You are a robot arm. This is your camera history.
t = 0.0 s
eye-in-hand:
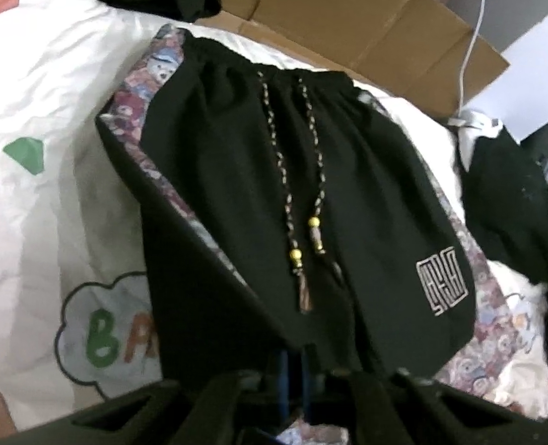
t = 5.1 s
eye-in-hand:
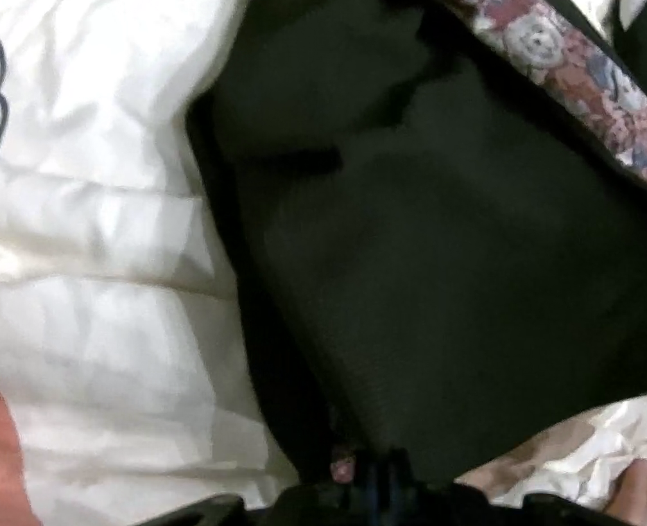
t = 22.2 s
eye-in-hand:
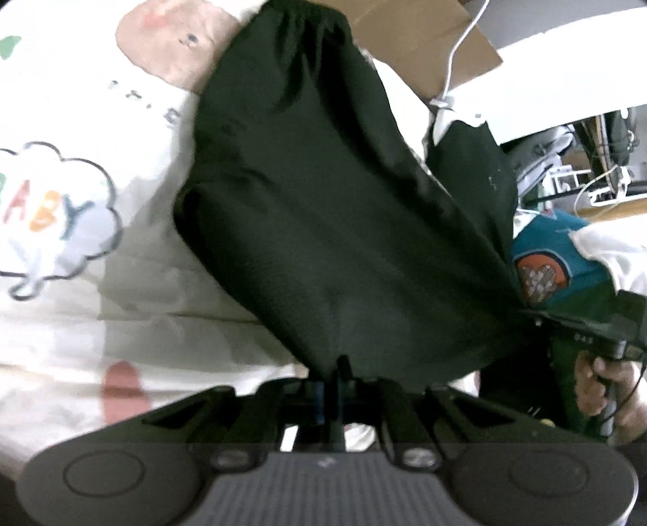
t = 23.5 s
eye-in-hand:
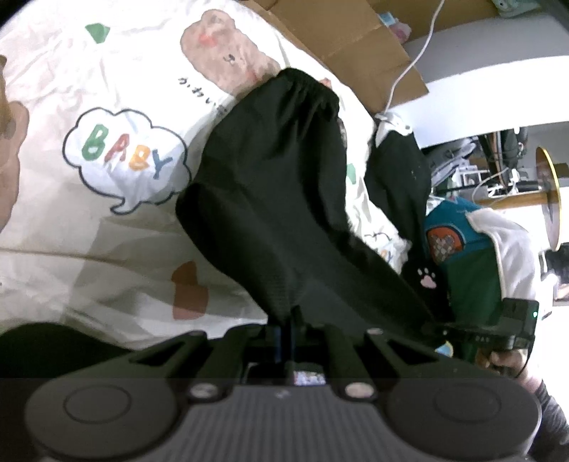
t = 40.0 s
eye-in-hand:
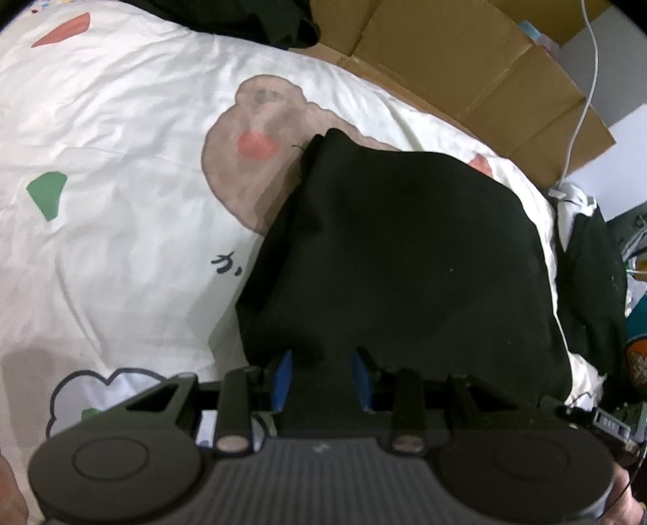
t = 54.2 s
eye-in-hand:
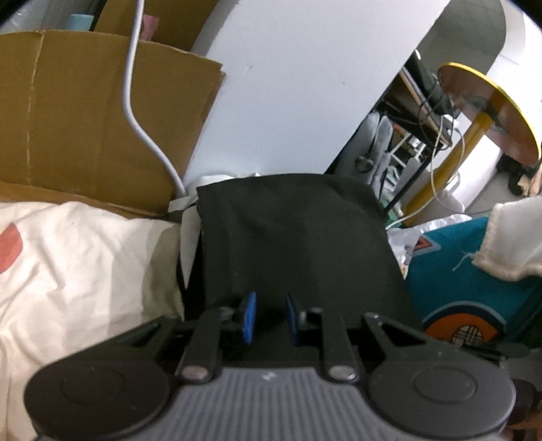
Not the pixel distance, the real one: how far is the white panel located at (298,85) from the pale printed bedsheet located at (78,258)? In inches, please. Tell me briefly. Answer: About 12.0 inches apart.
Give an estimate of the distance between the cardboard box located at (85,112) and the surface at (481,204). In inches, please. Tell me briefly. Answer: roughly 116.8 inches
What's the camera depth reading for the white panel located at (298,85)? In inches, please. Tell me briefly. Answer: 10.0 inches.
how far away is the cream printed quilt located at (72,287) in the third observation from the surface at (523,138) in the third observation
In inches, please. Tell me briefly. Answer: Looks like 34.7 inches.
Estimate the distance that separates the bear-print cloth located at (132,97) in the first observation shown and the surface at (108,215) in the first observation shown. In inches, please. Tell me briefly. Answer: Straight line: 4.6 inches.
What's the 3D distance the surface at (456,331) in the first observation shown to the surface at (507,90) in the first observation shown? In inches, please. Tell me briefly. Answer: Approximately 19.8 inches.
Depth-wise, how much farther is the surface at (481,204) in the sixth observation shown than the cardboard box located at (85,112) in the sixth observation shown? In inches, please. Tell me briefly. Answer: 66.6 inches farther.
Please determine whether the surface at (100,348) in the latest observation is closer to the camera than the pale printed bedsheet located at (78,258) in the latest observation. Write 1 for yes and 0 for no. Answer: 1
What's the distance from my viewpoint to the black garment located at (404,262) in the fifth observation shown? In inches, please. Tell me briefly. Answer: Roughly 8.7 inches from the viewpoint.
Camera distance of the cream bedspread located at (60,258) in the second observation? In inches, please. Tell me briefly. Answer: Approximately 6.5 inches.
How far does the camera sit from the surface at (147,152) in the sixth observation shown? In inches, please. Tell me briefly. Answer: Roughly 10.0 inches from the viewpoint.
